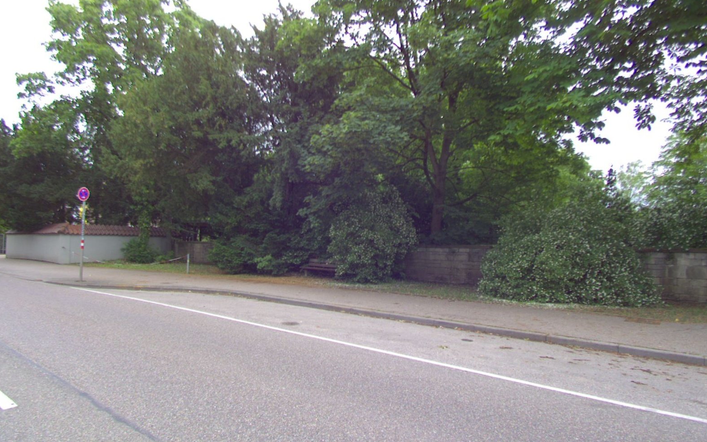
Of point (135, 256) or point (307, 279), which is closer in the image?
point (307, 279)

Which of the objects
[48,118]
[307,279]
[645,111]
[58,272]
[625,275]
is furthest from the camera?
[48,118]

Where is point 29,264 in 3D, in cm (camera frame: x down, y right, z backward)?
(212, -1598, -2143)

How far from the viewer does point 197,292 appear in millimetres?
12503

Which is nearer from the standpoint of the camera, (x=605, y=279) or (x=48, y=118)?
(x=605, y=279)

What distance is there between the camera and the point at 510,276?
11384mm

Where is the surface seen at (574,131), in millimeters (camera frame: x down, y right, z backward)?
(-2249, 5735, -12007)

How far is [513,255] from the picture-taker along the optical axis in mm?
11370

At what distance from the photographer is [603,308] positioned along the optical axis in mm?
10373

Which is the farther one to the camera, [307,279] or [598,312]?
[307,279]

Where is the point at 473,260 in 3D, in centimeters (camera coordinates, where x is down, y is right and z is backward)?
(124, 390, -1487)

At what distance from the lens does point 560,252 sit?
1065 cm

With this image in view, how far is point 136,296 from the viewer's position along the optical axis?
36.9 ft

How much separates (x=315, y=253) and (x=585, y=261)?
9.24 metres

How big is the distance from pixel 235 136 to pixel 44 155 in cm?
1334

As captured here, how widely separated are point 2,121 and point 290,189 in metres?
17.4

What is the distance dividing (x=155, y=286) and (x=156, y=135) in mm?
4973

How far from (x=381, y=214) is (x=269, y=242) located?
15.1 feet

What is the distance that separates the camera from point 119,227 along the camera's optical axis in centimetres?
2531

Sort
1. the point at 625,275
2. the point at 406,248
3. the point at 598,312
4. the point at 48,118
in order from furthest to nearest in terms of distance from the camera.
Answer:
the point at 48,118
the point at 406,248
the point at 625,275
the point at 598,312

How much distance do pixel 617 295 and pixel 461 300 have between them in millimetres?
3476

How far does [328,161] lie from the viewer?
12784 mm

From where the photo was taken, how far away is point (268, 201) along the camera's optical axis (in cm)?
1771
